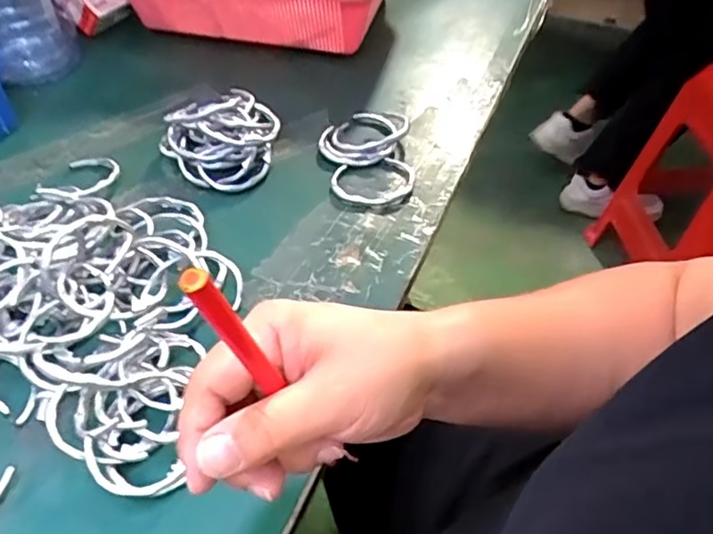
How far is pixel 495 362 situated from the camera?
271 mm

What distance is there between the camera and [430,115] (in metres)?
0.559

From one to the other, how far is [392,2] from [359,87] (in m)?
0.192

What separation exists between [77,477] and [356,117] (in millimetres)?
360

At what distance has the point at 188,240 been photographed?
1.416 feet

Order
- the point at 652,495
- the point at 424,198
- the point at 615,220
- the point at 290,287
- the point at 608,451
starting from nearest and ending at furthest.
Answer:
the point at 652,495
the point at 608,451
the point at 290,287
the point at 424,198
the point at 615,220

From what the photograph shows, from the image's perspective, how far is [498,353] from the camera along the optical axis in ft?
0.892

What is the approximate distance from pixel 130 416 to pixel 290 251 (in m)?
0.157

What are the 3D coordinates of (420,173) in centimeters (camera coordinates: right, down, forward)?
(5.3, -7.7, 49.5)

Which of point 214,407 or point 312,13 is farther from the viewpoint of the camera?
point 312,13

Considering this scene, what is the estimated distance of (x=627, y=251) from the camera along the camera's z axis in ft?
5.064

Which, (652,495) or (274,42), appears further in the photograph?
(274,42)

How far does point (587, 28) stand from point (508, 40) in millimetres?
1641

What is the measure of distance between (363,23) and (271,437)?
437 mm

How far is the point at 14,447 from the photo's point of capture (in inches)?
13.17

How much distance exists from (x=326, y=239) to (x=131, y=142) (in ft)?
0.649

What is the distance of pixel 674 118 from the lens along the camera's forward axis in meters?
1.266

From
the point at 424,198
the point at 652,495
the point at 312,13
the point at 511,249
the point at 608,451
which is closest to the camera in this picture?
the point at 652,495

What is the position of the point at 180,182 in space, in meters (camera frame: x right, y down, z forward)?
(-0.142, -0.069, 0.484)

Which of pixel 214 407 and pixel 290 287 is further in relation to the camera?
pixel 290 287

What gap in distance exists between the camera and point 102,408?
0.339 meters

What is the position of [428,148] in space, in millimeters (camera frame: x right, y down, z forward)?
(63, -104, 525)

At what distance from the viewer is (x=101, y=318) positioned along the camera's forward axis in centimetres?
36.5
